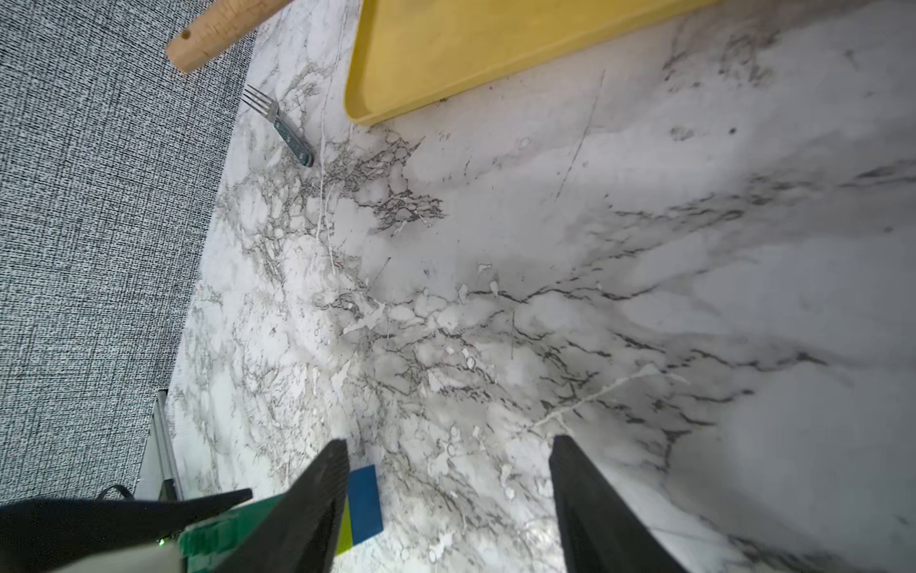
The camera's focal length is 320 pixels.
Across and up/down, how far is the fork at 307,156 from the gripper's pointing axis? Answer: The gripper should go 5.6 inches to the left and 1.8 inches up.
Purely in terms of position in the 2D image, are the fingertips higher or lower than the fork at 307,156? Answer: In the 2D image, the fingertips appear lower than the fork at 307,156.
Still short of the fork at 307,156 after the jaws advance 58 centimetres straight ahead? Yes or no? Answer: no
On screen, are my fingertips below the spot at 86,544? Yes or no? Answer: No.
